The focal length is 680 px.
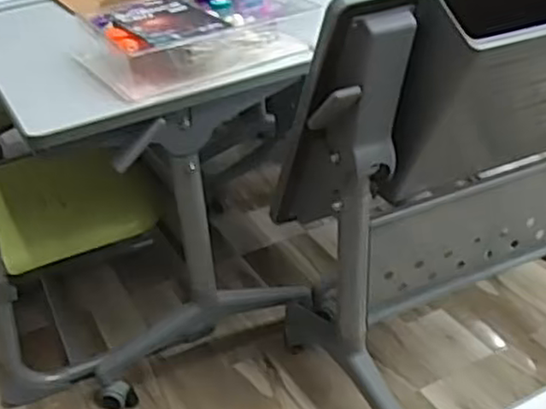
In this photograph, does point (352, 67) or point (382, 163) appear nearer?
point (352, 67)

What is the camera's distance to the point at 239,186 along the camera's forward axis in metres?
2.065

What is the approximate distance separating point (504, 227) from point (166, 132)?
699mm

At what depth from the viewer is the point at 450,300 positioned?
5.298ft

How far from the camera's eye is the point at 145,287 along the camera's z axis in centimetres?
168.4

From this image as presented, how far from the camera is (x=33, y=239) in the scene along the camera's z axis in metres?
1.238

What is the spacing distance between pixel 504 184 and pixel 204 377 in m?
0.724

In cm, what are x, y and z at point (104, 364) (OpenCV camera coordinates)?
(-33.3, 31.7, 131.5)

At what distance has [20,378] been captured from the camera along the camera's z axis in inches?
53.52

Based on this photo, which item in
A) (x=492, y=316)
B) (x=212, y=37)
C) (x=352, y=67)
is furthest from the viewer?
(x=492, y=316)

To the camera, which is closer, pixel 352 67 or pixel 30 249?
pixel 352 67

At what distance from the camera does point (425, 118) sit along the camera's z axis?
0.955 meters

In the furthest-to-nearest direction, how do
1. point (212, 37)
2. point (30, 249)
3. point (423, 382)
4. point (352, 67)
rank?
1. point (423, 382)
2. point (30, 249)
3. point (212, 37)
4. point (352, 67)

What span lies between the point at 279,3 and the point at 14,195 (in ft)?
2.270

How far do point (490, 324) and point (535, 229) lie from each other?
28.5 centimetres

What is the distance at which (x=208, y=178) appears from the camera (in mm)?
2046

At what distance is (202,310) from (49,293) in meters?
0.513

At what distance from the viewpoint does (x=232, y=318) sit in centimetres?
159.7

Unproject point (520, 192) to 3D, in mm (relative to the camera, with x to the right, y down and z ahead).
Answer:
(481, -21, 1325)

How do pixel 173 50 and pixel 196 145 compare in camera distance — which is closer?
pixel 173 50

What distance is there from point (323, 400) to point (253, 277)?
436 millimetres

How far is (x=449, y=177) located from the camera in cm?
161.0

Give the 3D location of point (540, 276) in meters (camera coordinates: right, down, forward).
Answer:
(0.650, 0.177, 1.647)
